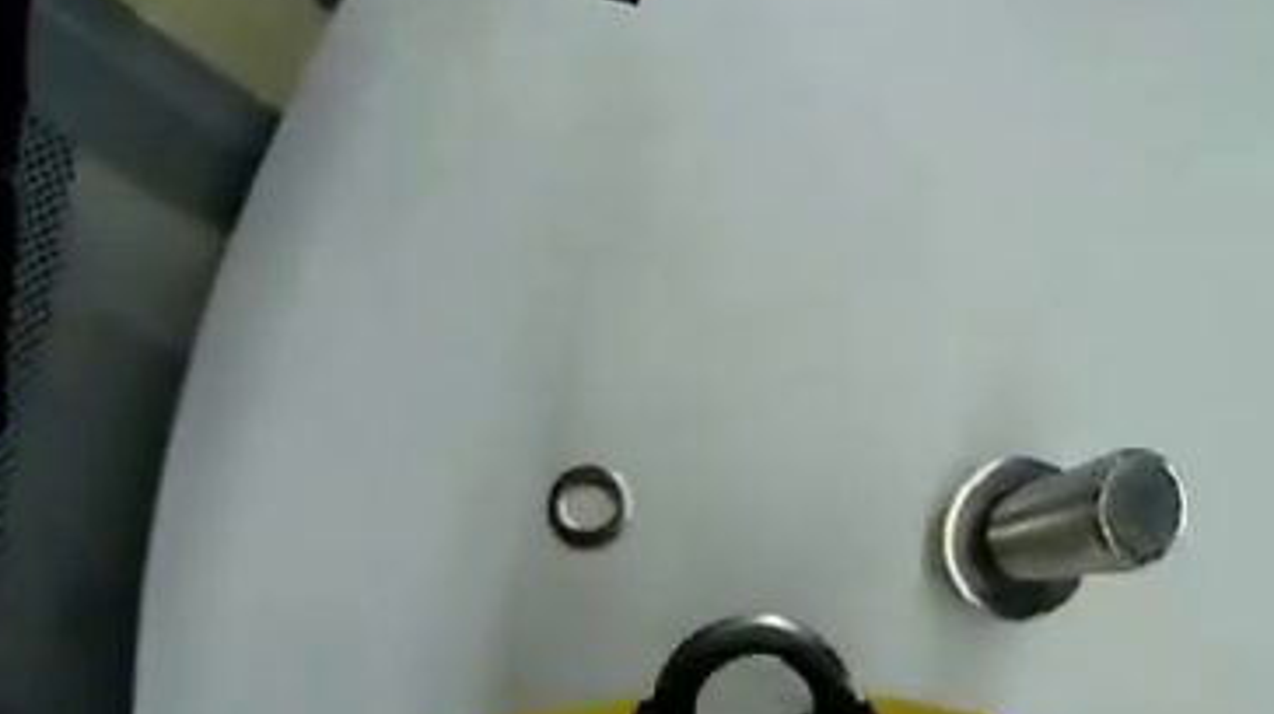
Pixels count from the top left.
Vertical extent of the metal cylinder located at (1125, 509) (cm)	6.8
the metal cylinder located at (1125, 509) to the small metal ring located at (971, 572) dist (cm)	5.2
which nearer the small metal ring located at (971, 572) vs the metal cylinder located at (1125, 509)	metal cylinder
